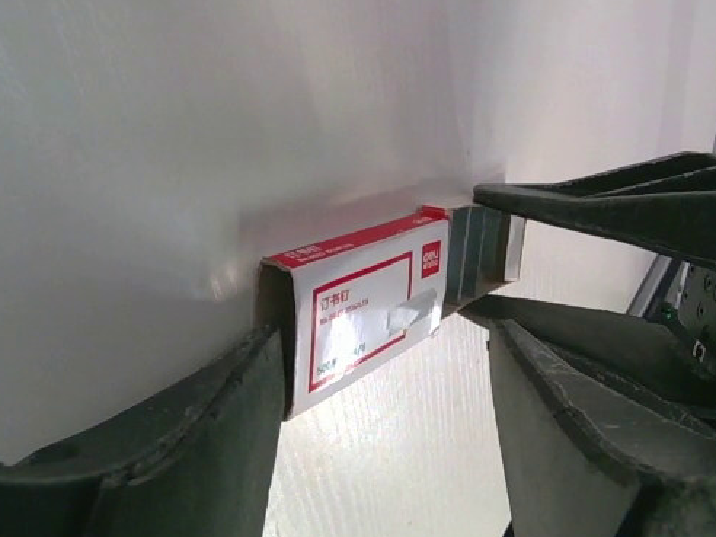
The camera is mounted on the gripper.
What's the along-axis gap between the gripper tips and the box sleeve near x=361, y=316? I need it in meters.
0.013
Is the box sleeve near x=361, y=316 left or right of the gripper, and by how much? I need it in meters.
left by 0.006
